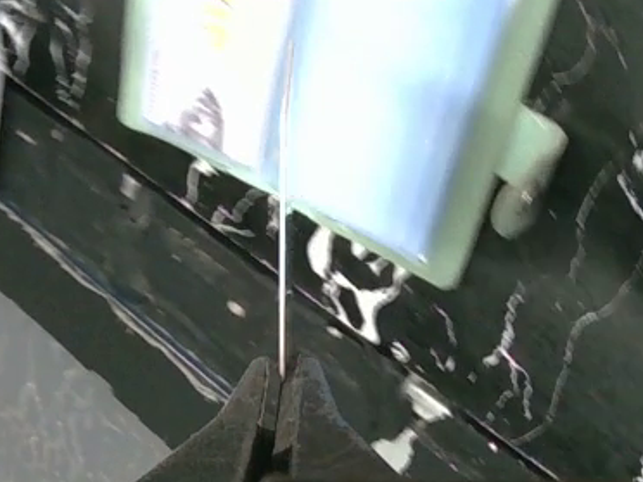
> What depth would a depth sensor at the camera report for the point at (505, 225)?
23.2 cm
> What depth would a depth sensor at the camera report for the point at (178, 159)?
31.2 cm
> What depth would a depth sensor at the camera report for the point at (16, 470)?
48.1 cm
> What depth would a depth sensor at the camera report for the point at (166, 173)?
31.8 cm
